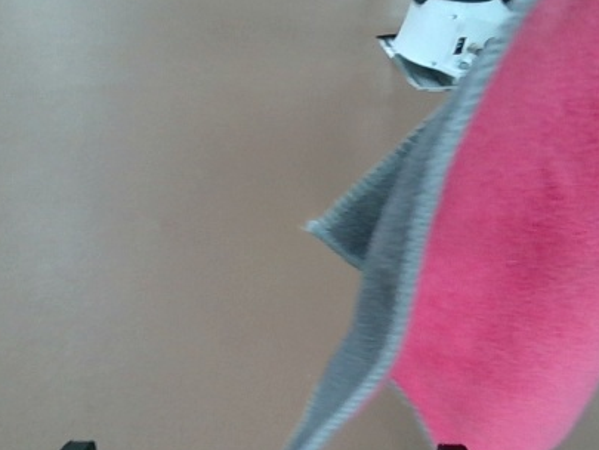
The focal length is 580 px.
the surface at x=451, y=447 / the towel at x=568, y=247 distance (cm) = 9
the surface at x=252, y=173 minus the towel at x=568, y=247 depth (cm) = 46
proximity winner the surface at x=451, y=447 vs the surface at x=459, y=255 = surface at x=451, y=447
deeper object, the surface at x=21, y=117 vs the surface at x=126, y=422 = surface at x=21, y=117
farther object (the surface at x=51, y=447 | the surface at x=172, y=333) = surface at x=172, y=333
